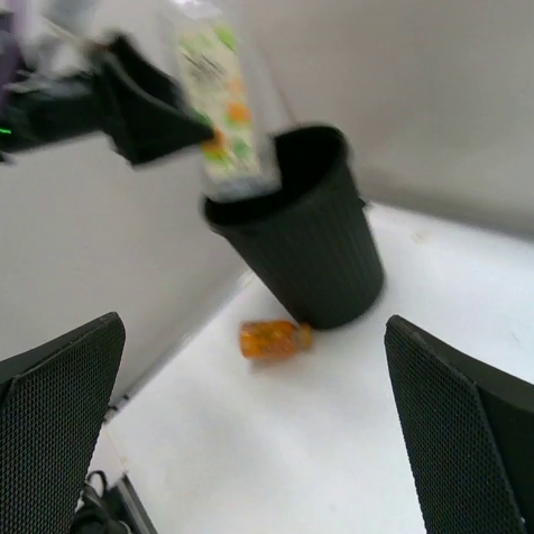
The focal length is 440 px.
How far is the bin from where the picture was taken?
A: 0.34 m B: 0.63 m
B
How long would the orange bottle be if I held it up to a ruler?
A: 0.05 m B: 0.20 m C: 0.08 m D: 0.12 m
D
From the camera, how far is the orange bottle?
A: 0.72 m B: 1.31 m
A
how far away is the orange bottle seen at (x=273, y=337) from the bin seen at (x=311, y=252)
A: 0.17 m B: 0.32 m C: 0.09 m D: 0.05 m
A
